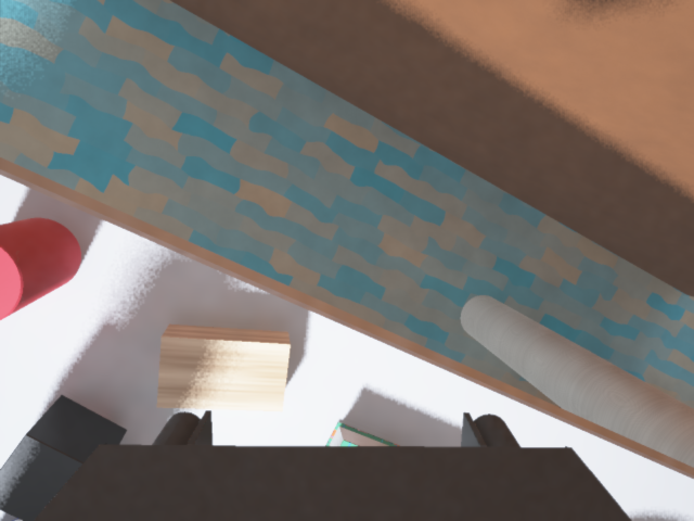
| distance from camera to the spot at (605,297) | 100.5 centimetres |
| camera depth of the cylinder at (35,262) | 17.9 centimetres |
| closest between the spot at (418,428) and the block at (222,368) | the block at (222,368) |
| measured distance the block at (222,368) to the cylinder at (35,262) | 9.2 centimetres |
